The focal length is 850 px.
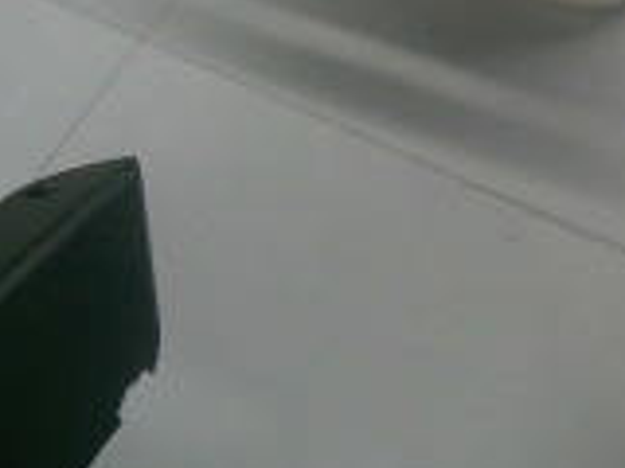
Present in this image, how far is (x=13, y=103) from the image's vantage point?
0.192 metres

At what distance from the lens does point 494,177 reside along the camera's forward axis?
0.540ft

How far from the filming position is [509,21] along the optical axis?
0.175 meters

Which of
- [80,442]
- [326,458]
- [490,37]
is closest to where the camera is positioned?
[80,442]

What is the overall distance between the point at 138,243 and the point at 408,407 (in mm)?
76

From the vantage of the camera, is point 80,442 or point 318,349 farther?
point 318,349

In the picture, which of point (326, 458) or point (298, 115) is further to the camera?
point (298, 115)

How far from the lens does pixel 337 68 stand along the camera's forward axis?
18.0cm

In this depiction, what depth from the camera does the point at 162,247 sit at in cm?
17.4

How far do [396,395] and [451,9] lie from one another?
82mm

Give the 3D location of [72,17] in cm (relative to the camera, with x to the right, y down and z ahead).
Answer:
(-5.2, -4.9, 19.7)

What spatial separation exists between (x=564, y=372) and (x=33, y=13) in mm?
139

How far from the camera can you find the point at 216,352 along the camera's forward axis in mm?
165

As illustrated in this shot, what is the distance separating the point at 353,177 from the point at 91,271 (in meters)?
0.092

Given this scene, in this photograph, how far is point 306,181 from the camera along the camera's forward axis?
173 millimetres

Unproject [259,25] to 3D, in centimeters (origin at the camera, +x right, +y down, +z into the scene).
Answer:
(-1.1, -4.6, 18.7)

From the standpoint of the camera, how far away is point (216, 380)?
0.164 metres

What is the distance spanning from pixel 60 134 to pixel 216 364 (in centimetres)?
6.1

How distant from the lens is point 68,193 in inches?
3.45

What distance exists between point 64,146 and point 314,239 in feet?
0.189

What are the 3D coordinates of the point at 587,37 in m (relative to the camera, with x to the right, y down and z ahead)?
(0.058, -0.042, 0.170)

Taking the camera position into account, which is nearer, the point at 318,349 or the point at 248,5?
the point at 318,349

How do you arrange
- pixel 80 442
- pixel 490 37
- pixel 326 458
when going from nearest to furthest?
pixel 80 442 < pixel 326 458 < pixel 490 37
